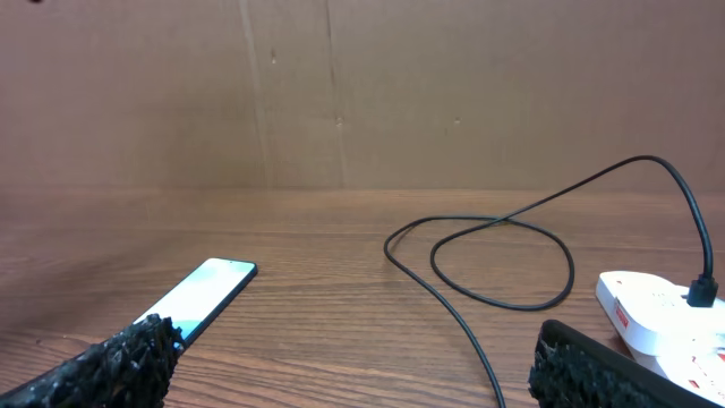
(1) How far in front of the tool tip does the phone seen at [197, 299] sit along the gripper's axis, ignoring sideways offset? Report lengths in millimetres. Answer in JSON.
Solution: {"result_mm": 243}
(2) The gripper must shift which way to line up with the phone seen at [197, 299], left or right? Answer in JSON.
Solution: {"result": "left"}
